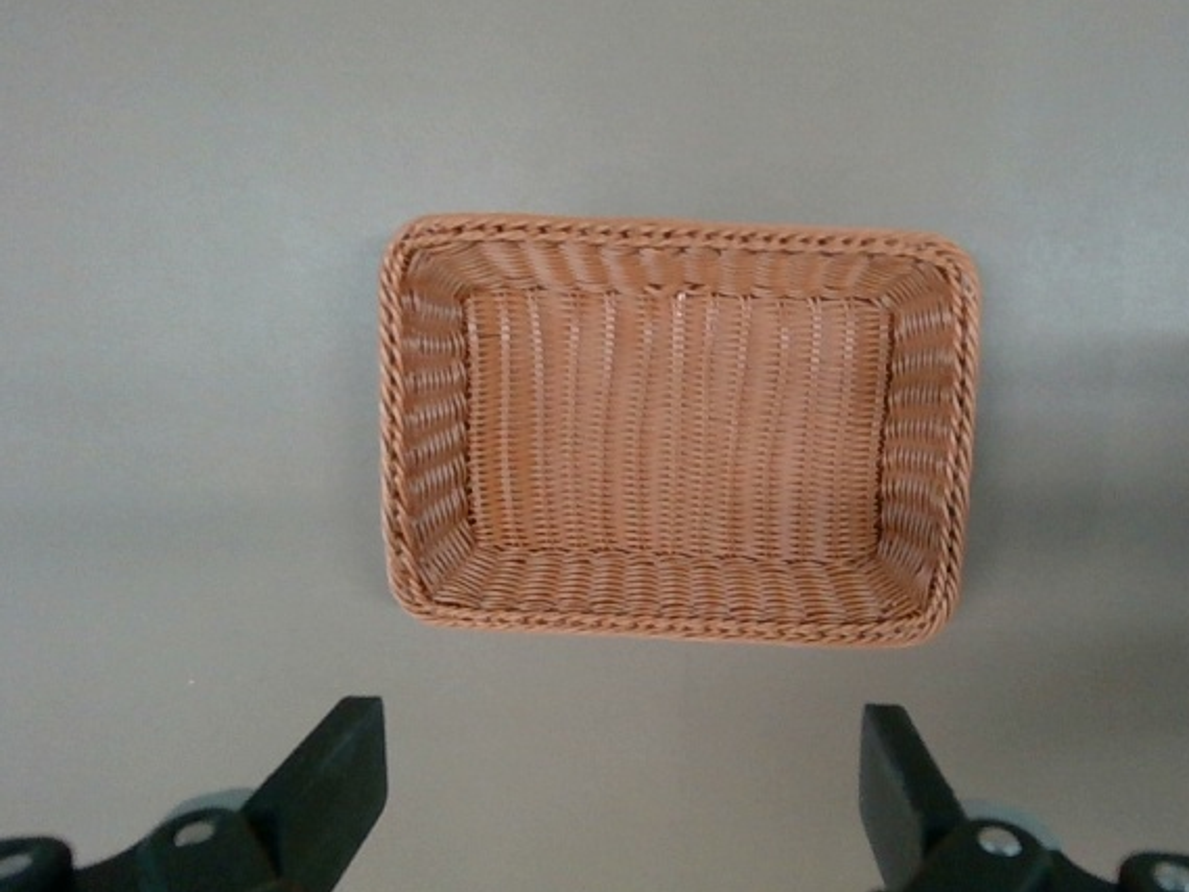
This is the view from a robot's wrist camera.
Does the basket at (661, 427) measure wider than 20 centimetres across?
yes
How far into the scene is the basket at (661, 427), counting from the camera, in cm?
53.5 centimetres
